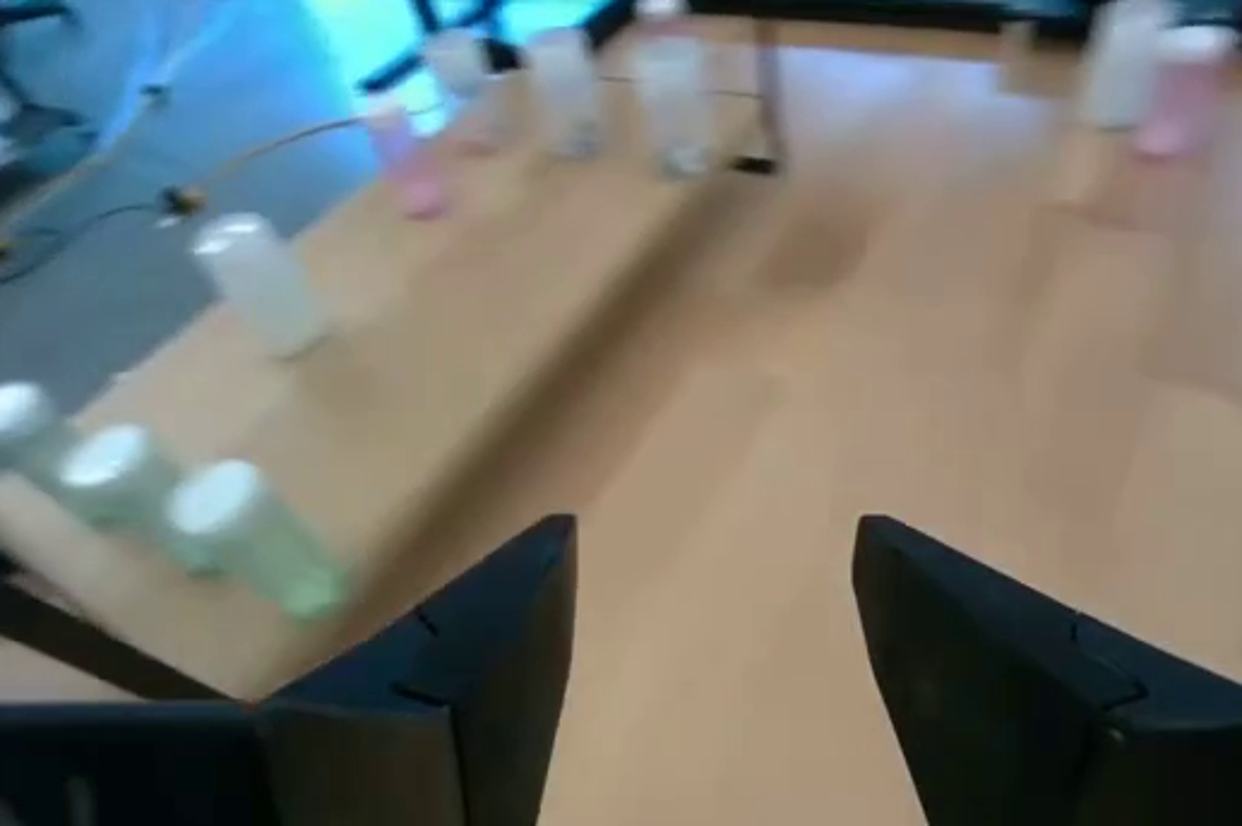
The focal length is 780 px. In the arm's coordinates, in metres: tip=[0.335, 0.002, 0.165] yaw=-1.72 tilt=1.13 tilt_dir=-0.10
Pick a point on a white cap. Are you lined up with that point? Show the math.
White cap: at (8, 411)
Spot straight below the gripper: below the picture
Gap right in the picture ~ -0.249 m
Gap up in the picture ~ 0.136 m
Picture right, in the arm's axes = (cos(yaw), sin(yaw)) = (cos(-1.72), sin(-1.72)) = (-0.149, -0.989)
Picture up, in the arm's axes = (-sin(yaw), cos(yaw)) = (0.989, -0.149)
Move = gap right * picture right + gap up * picture up = -0.249 * (-0.149, -0.989) + 0.136 * (0.989, -0.149) = (0.172, 0.226) m
Goal = tip + move = (0.335, 0.002) + (0.172, 0.226) = (0.507, 0.228) m
Distance to move = sqrt(0.172**2 + 0.226**2) = 0.284 m
Lined up (within 0.02 m)? 0.284 >= 0.02, so no
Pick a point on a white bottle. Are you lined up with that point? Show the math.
White bottle: at (243, 255)
Spot straight below the gripper: below the picture
Gap right in the picture ~ -0.193 m
Gap up in the picture ~ 0.226 m
Picture right, in the arm's axes = (cos(yaw), sin(yaw)) = (cos(-1.72), sin(-1.72)) = (-0.149, -0.989)
Picture up, in the arm's axes = (-sin(yaw), cos(yaw)) = (0.989, -0.149)
Move = gap right * picture right + gap up * picture up = -0.193 * (-0.149, -0.989) + 0.226 * (0.989, -0.149) = (0.252, 0.157) m
Goal = tip + move = (0.335, 0.002) + (0.252, 0.157) = (0.587, 0.159) m
Distance to move = sqrt(0.252**2 + 0.157**2) = 0.297 m
Lined up (within 0.02 m)? 0.297 >= 0.02, so no
